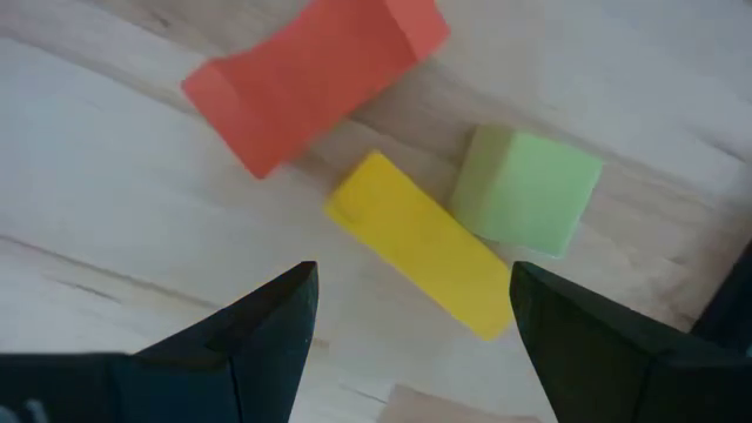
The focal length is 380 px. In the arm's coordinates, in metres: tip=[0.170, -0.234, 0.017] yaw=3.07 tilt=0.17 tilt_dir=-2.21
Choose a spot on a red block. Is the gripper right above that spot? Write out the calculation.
Red block: at (310, 76)
Where the gripper would land: (414, 270)
Offset right in the image: about -0.029 m
Offset up in the image: about 0.055 m
Image right, in the arm's axes = (cos(yaw), sin(yaw)) = (cos(3.07), sin(3.07)) = (-0.997, 0.072)
Image up, in the arm's axes = (-sin(yaw), cos(yaw)) = (-0.072, -0.997)
Move = offset right * image right + offset up * image up = -0.029 * (-0.997, 0.072) + 0.055 * (-0.072, -0.997) = (0.025, -0.057) m
Target = tip + move = (0.170, -0.234) + (0.025, -0.057) = (0.195, -0.291) m
Length of the move = sqrt(0.025^2 + (-0.057)^2) = 0.062 m
Lined up (within 0.02 m)? 0.062 >= 0.02, so no
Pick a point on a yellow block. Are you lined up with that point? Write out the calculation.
Yellow block: at (423, 244)
Where the gripper would land: (414, 270)
Offset right in the image: about 0.002 m
Offset up in the image: about 0.008 m
Image right, in the arm's axes = (cos(yaw), sin(yaw)) = (cos(3.07), sin(3.07)) = (-0.997, 0.072)
Image up, in the arm's axes = (-sin(yaw), cos(yaw)) = (-0.072, -0.997)
Move = offset right * image right + offset up * image up = 0.002 * (-0.997, 0.072) + 0.008 * (-0.072, -0.997) = (-0.003, -0.008) m
Target = tip + move = (0.170, -0.234) + (-0.003, -0.008) = (0.167, -0.242) m
Length of the move = sqrt((-0.003)^2 + (-0.008)^2) = 0.009 m
Lined up (within 0.02 m)? 0.009 < 0.02, so yes
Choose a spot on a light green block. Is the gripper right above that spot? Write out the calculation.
Light green block: at (526, 190)
Where the gripper would land: (414, 270)
Offset right in the image: about 0.027 m
Offset up in the image: about 0.027 m
Image right, in the arm's axes = (cos(yaw), sin(yaw)) = (cos(3.07), sin(3.07)) = (-0.997, 0.072)
Image up, in the arm's axes = (-sin(yaw), cos(yaw)) = (-0.072, -0.997)
Move = offset right * image right + offset up * image up = 0.027 * (-0.997, 0.072) + 0.027 * (-0.072, -0.997) = (-0.029, -0.025) m
Target = tip + move = (0.170, -0.234) + (-0.029, -0.025) = (0.141, -0.259) m
Length of the move = sqrt((-0.029)^2 + (-0.025)^2) = 0.038 m
Lined up (within 0.02 m)? 0.038 >= 0.02, so no
